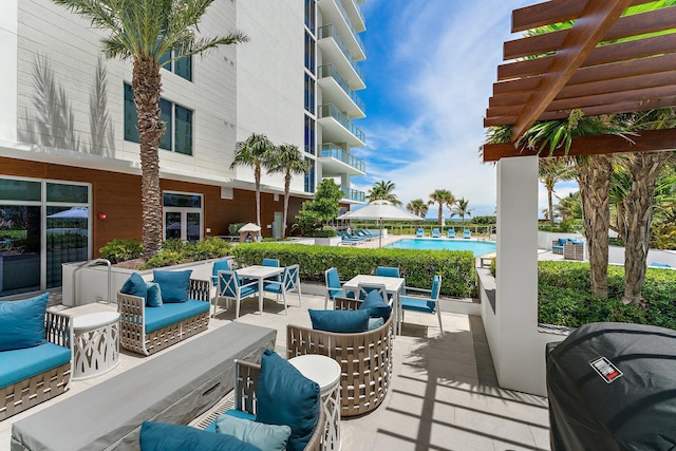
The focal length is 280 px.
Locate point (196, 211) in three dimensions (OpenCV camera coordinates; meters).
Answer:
(-6.39, -0.62, 12.89)

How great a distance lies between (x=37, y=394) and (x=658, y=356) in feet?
16.8

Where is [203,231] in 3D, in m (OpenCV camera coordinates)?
(-6.19, 0.29, 13.08)

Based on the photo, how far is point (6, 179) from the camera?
7223 mm

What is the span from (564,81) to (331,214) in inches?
609

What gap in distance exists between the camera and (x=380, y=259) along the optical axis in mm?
6762

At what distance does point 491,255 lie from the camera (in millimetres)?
14641

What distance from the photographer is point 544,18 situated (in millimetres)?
2041

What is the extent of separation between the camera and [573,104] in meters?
2.87

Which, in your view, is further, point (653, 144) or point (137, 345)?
point (137, 345)

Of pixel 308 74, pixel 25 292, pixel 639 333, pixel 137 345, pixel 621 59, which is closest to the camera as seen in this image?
pixel 639 333

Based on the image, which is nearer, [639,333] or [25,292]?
[639,333]

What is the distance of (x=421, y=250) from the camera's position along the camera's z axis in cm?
711

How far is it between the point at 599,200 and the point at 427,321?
3.35m

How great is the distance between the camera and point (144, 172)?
297 inches

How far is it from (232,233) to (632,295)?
44.9 ft

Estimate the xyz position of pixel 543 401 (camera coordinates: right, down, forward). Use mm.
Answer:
(2233, 1917, 3094)

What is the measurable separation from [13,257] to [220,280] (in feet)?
20.4

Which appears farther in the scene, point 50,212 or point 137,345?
point 50,212

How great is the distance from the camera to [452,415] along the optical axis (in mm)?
2873

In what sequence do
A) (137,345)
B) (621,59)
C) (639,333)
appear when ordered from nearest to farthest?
(639,333) < (621,59) < (137,345)

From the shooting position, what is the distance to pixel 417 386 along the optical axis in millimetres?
3375

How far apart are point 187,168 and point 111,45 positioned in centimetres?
483
